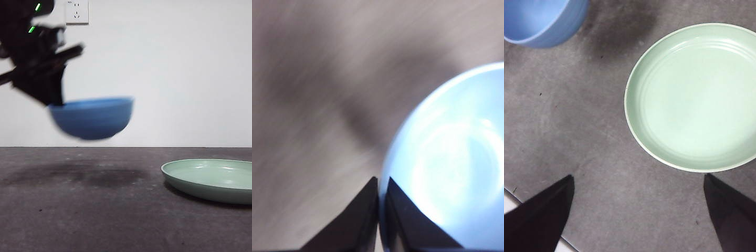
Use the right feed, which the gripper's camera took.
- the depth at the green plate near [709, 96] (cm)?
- Estimated at 31.2 centimetres.
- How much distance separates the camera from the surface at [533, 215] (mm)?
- Roughly 85 millimetres.
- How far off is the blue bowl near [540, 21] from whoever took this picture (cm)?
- Roughly 35.1 centimetres from the viewpoint.
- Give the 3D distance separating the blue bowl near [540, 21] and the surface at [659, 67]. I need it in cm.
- 18.4 centimetres or so.
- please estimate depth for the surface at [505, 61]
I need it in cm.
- 46.8 centimetres.
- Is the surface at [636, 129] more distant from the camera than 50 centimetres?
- No
